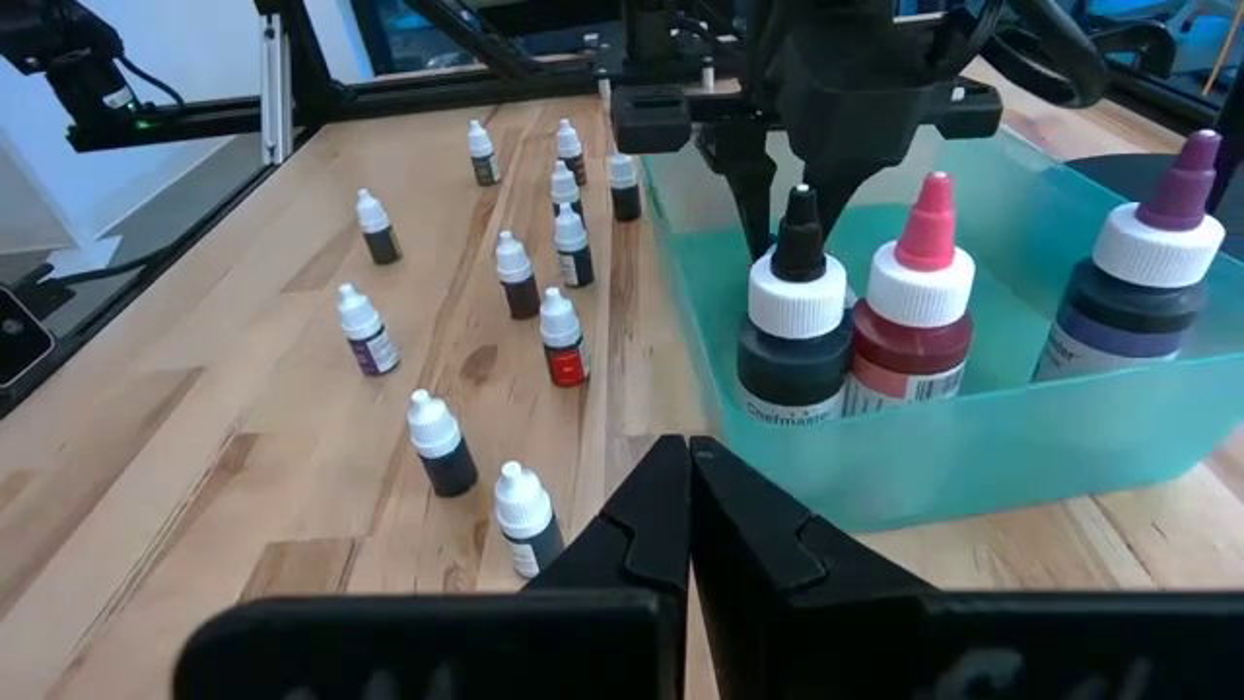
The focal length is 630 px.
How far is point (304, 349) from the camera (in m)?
0.346
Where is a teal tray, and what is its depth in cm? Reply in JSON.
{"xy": [1013, 446], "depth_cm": 19.5}
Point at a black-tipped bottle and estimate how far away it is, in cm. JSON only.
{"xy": [797, 323], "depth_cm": 18.7}
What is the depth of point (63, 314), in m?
0.373
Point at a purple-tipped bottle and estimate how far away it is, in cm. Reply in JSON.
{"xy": [1134, 298], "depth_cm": 18.7}
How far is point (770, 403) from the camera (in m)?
0.202
